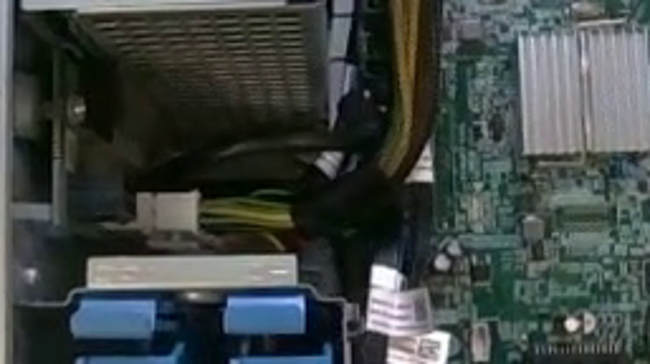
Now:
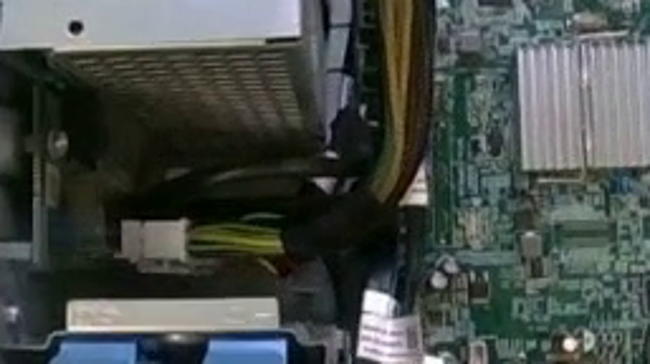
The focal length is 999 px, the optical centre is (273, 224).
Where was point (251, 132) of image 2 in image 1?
[259, 113]
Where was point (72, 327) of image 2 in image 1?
[91, 284]
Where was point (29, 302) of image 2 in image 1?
[46, 264]
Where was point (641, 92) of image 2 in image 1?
[639, 79]
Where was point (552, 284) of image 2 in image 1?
[553, 266]
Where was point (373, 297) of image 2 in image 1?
[380, 271]
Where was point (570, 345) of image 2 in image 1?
[571, 326]
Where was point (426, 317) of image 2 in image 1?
[431, 295]
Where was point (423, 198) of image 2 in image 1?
[429, 177]
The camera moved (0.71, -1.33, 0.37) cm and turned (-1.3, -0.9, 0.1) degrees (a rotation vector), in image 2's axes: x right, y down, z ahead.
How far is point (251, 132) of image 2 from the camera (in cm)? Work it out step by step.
Same point in image 1: (259, 113)
Lens distortion: small
Without the rotation = (259, 113) rotated by (1.3, 0.9, -0.1) degrees = (274, 90)
Shift in y = 90 − 132 = -42 px
Pixels from centre = 90 − 224 = -134 px
Depth = (focal length × move down − pixels from centre × move ahead) ÷ shift = (999 × (-1.33) − (-134) × 0.37) ÷ (-42) = (-1328.67 − (-49.58)) ÷ (-42) = -1279.09 ÷ (-42) = 30.5 cm
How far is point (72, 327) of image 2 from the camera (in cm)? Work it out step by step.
Same point in image 1: (91, 284)
Lens distortion: small
Without the rotation = (91, 284) rotated by (1.3, 0.9, -0.1) degrees = (107, 261)
Shift in y = 261 − 327 = -66 px
Pixels from centre = 261 − 224 = 37 px
Depth = (focal length × move down − pixels from centre × move ahead) ÷ shift = (999 × (-1.33) − 37 × 0.37) ÷ (-66) = (-1328.67 − 13.69) ÷ (-66) = -1342.36 ÷ (-66) = 20.3 cm
